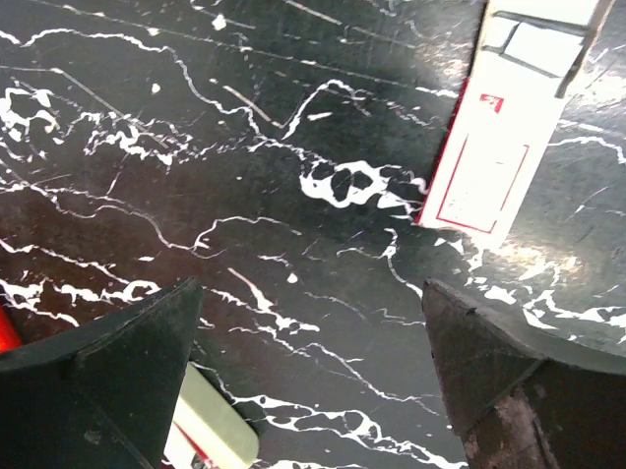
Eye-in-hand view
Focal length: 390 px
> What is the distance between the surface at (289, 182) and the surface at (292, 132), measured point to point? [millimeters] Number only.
26
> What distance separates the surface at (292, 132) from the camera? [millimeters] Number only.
193
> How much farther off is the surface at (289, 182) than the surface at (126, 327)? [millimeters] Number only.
108
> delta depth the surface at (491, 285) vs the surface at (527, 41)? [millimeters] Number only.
38
